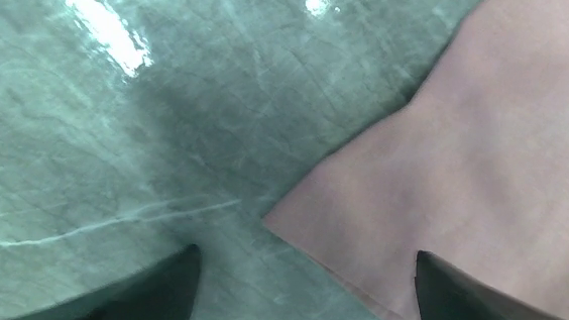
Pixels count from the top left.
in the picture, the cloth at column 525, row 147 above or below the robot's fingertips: above
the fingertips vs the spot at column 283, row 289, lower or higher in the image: higher
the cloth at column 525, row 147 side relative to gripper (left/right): right
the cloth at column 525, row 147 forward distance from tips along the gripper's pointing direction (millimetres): 35
